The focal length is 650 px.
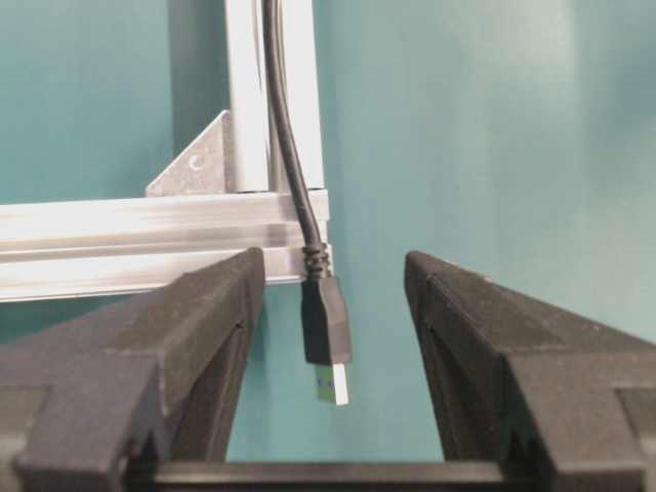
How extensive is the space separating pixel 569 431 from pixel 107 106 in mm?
212

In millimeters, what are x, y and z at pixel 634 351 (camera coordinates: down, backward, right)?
(14, -81, 40)

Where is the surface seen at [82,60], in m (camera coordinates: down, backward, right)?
(-0.067, -0.240, -0.086)

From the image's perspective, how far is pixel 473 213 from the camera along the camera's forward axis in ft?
0.825

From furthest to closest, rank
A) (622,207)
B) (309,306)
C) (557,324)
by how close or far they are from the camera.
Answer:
(622,207) → (309,306) → (557,324)

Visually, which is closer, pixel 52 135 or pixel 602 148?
pixel 52 135

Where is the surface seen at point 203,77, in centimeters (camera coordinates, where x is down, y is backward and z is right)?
(-6.2, -24.4, -4.3)

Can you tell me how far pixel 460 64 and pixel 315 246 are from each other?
105 millimetres

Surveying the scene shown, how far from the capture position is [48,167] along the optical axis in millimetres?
234

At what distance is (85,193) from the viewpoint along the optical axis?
0.235m

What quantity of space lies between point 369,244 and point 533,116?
0.278 feet

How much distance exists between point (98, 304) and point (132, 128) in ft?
0.214

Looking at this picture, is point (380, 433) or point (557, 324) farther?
point (380, 433)

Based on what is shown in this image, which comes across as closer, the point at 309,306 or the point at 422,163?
the point at 309,306

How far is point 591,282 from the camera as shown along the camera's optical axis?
0.254 meters

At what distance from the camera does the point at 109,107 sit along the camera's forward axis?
0.239 metres

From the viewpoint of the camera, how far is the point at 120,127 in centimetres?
23.9

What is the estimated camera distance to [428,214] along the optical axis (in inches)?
9.81

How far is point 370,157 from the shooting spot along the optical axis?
9.80 inches

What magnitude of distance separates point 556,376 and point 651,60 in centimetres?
23.9

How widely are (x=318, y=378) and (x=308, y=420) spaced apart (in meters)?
0.033

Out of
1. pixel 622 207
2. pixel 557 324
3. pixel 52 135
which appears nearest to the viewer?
pixel 557 324

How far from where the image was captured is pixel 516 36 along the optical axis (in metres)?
0.262
